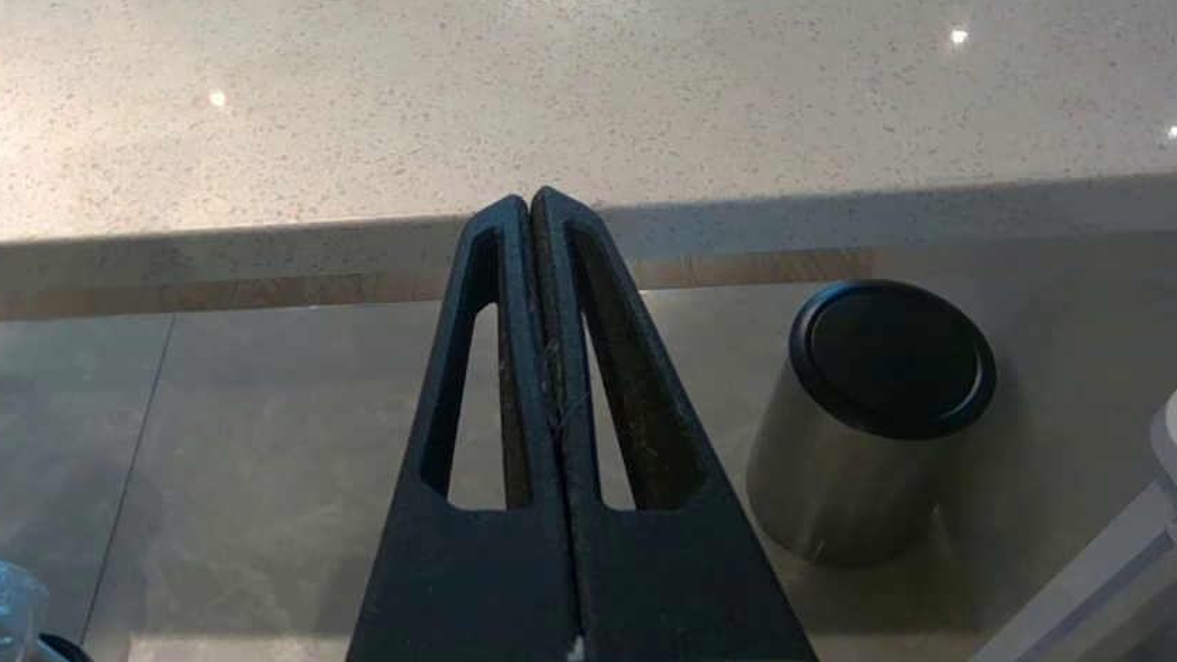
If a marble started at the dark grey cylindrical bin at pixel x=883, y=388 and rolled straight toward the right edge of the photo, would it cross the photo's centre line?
no
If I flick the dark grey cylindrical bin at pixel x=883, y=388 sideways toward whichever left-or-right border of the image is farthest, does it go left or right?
left
